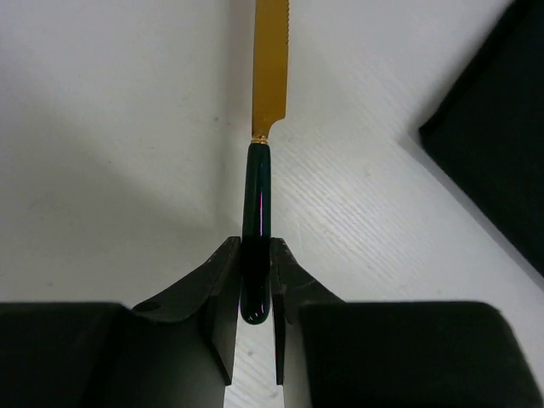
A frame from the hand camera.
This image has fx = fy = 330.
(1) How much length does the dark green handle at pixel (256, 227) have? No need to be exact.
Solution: That's around 8cm.
